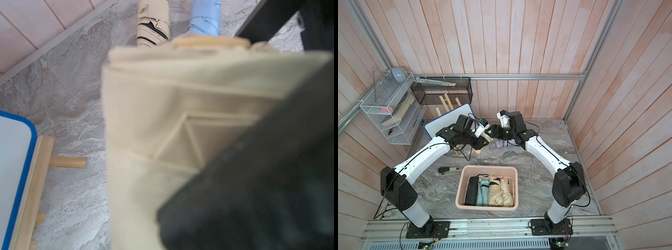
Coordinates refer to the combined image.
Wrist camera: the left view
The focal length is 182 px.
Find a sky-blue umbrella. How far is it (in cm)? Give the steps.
Pixel: (205, 15)
Edges: (190, 11), (220, 15)
Apparent size = √((220 − 190)² + (15 − 11)²) = 30 px
Actual size ≈ 5.9 cm
Depth = focal length × actual size / apparent size = 182 × 5.9 / 30 = 35.8 cm
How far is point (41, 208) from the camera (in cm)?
27.8
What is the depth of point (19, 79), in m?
0.328
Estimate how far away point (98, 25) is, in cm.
37.1
